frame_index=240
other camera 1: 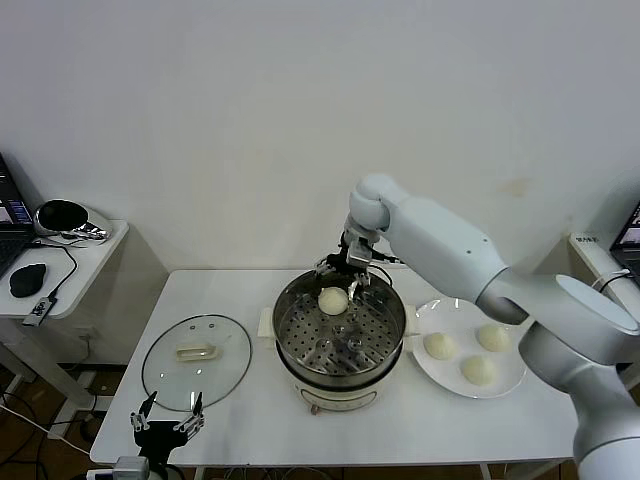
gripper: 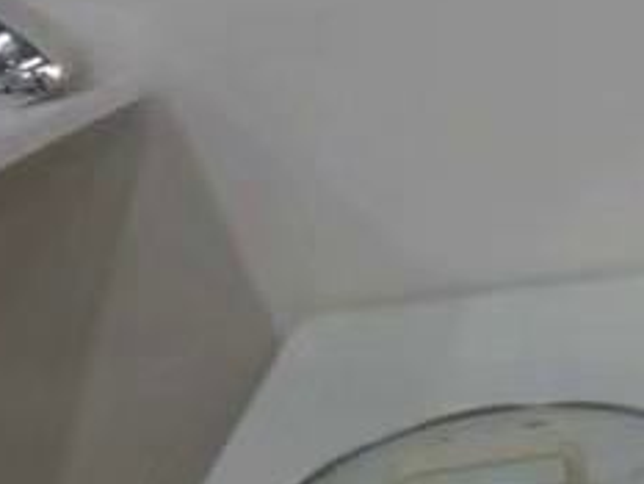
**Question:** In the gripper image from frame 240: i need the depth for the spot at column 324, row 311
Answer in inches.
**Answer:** ~29.3 inches.

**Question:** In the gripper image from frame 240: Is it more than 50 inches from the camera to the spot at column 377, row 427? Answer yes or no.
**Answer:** No.

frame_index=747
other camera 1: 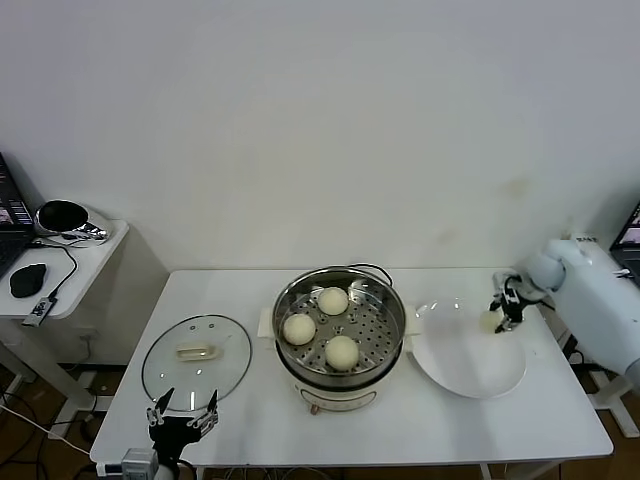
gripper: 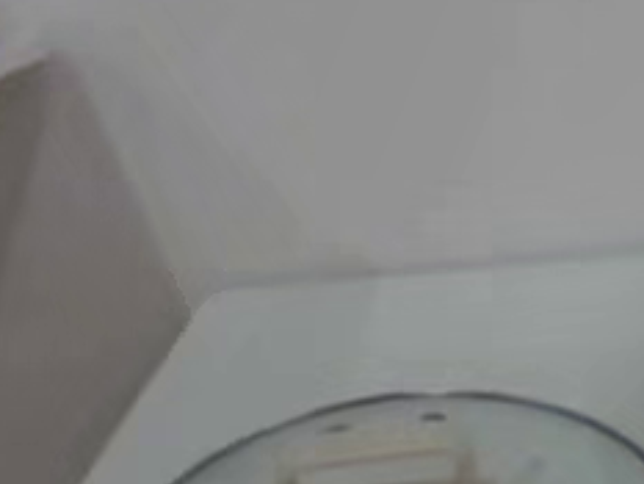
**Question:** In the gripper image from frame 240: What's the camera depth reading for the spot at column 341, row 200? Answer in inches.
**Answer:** ~27.9 inches.

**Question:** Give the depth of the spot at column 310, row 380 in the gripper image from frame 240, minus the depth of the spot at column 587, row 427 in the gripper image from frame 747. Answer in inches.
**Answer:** 6.2 inches.

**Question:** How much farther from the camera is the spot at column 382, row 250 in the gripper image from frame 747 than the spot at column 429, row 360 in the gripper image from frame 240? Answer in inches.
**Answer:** 4.0 inches.

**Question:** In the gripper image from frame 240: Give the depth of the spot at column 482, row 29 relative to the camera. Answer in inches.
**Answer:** ~25.2 inches.

